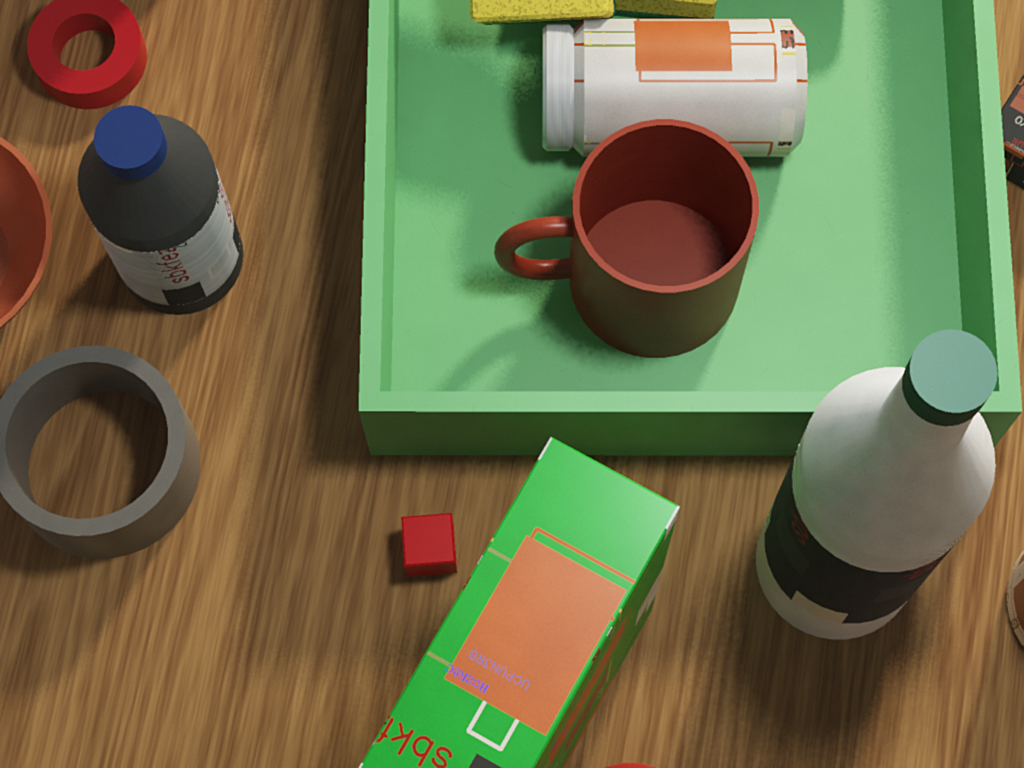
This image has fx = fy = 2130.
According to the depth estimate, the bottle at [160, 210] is 95.5cm from the camera.
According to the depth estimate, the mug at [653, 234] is 106.4cm from the camera.
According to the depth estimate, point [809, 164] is 107.9cm from the camera.
